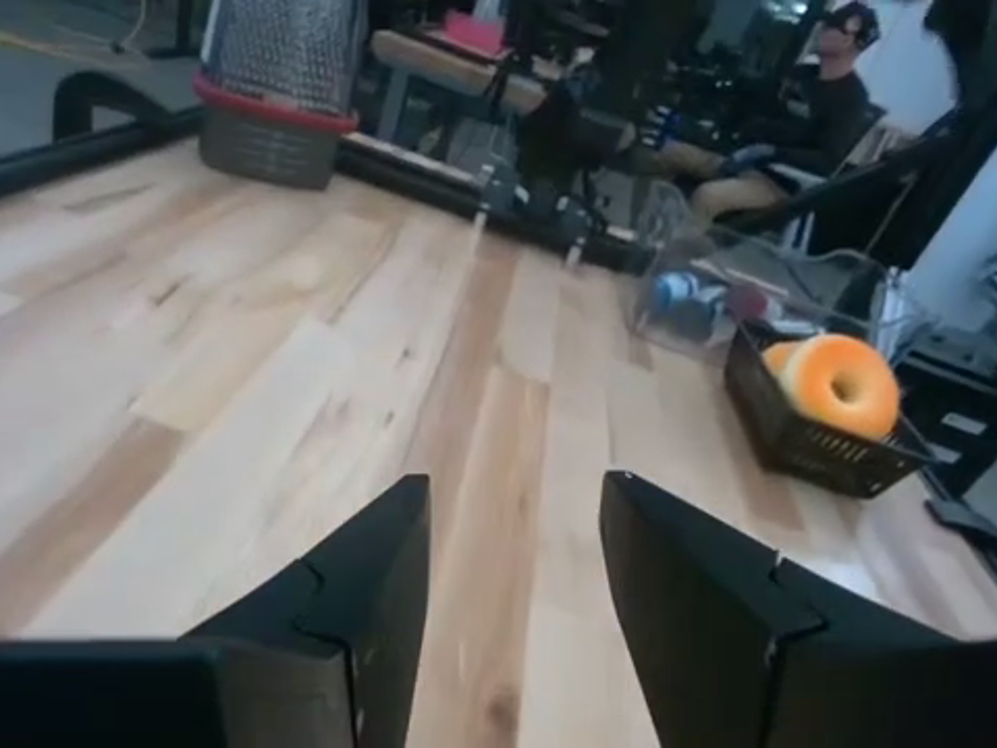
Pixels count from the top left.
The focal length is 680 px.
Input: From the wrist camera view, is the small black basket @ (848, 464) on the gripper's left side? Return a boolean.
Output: false
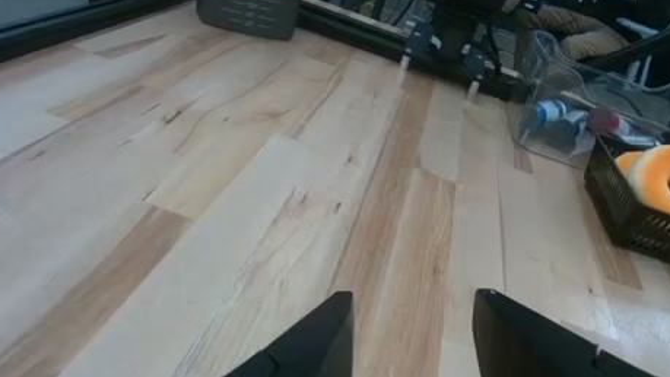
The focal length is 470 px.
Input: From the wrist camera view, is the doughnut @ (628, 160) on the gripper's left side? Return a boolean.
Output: false
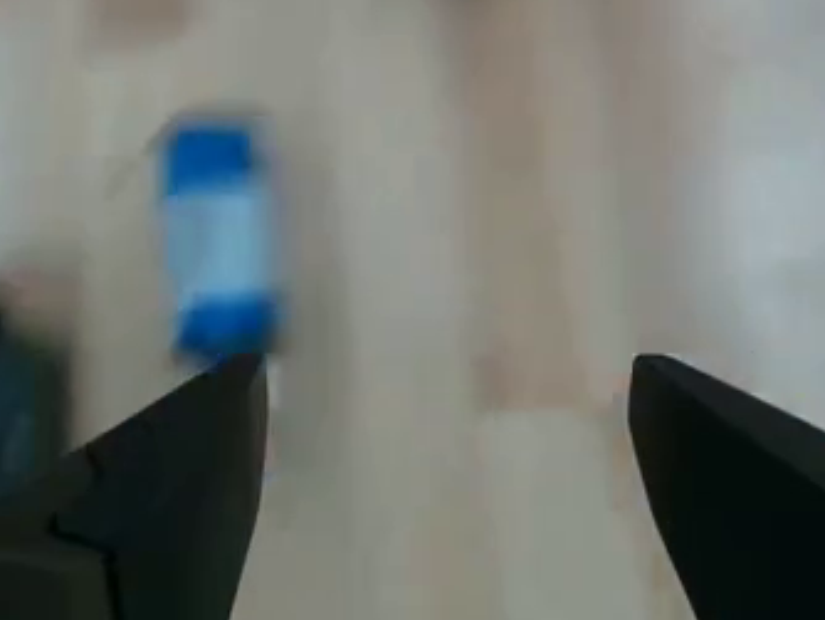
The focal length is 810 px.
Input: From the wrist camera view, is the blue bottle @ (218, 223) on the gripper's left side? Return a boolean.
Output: true
